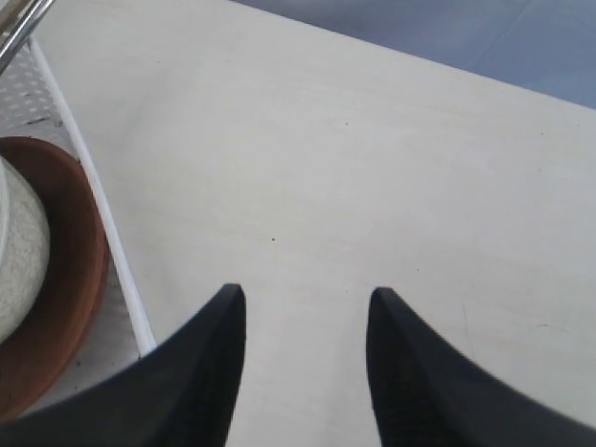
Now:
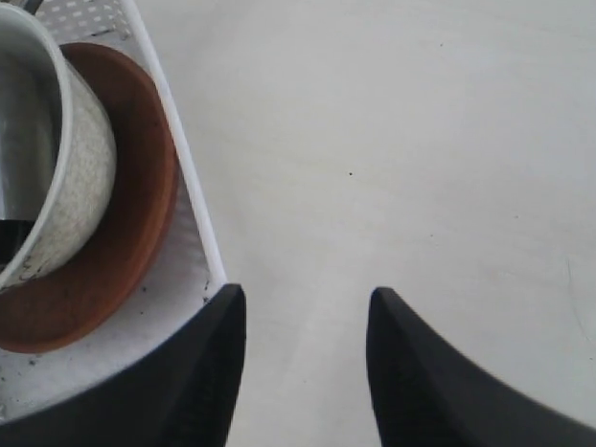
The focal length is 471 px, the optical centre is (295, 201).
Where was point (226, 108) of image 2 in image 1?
[156, 185]
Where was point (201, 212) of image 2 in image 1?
[130, 288]
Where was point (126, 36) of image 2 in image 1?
[61, 123]
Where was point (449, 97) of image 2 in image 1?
[355, 168]
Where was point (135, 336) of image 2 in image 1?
hidden
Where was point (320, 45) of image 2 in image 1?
[241, 126]
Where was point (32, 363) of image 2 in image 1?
out of view
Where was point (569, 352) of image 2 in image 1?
hidden
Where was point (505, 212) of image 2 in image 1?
[408, 266]
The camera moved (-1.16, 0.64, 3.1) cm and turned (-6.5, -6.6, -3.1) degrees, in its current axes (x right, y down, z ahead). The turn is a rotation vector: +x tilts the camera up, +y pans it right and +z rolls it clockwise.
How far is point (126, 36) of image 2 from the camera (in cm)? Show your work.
Match in image 1: (61, 123)
Lens distortion: small
Without the rotation = (61, 123) rotated by (6.5, 6.6, 3.1) degrees = (126, 61)
Shift in y = 61 - 36 = 25 px
Pixels from centre = 61 - 201 = -140 px
Depth = (focal length * move down - pixels from centre * move ahead) / shift = (471 * 0.64 - (-140) * 3.1) / 25 = (301.44 - (-434)) / 25 = 735.44 / 25 = 29.4 cm
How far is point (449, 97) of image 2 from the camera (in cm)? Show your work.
Match in image 1: (355, 168)
Lens distortion: small
Without the rotation = (355, 168) rotated by (6.5, 6.6, 3.1) degrees = (416, 117)
Shift in x = 416 - 449 = -33 px
Pixels from centre = 416 - 295 = 121 px
Depth = (focal length * move right - pixels from centre * move ahead) / shift = (471 * (-1.16) - 121 * 3.1) / (-33) = (-546.36 - 375.1) / (-33) = -921.46 / (-33) = 27.9 cm
